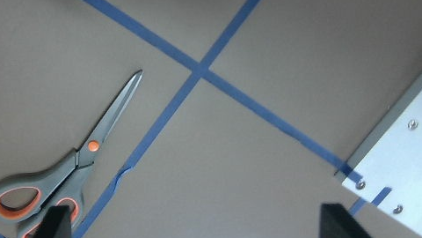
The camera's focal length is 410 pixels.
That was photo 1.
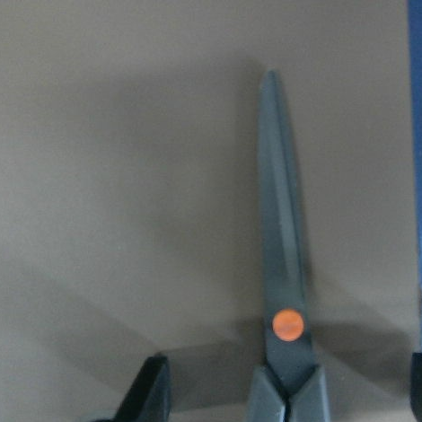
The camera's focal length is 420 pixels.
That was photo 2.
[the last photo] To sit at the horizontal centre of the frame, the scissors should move left.
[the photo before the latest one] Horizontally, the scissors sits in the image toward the left.
